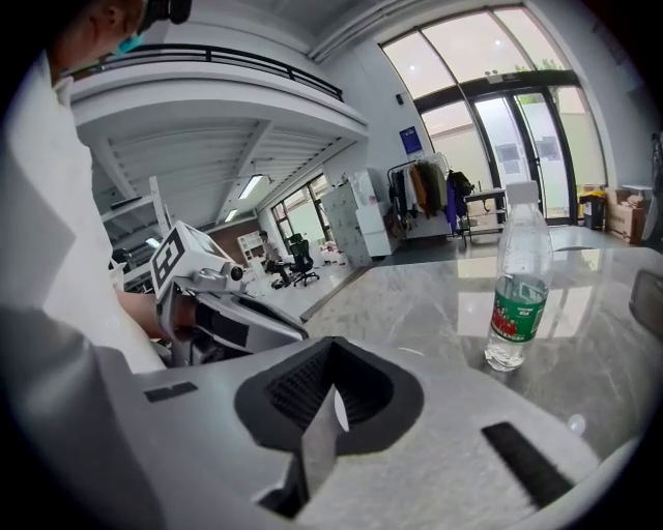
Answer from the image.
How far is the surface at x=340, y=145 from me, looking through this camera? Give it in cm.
301.3 cm or so.
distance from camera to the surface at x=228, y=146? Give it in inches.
75.2 in, roughly.
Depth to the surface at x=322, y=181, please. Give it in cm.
Looks like 418.9 cm.
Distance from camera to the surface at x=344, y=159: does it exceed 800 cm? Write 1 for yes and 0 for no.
0
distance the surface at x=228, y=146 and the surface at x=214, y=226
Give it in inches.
138.9 in
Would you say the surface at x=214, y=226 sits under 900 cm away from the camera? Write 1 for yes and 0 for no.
1
